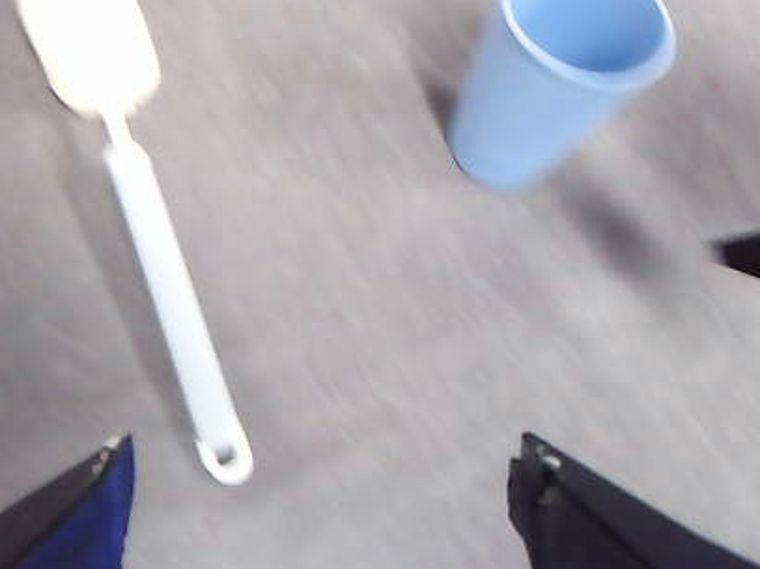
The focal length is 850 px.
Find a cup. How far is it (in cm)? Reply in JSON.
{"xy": [579, 36], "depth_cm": 43.7}
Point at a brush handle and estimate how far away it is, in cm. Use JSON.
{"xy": [223, 443], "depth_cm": 36.5}
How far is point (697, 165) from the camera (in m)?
0.51
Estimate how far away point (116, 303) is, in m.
0.39
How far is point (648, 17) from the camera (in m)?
0.40
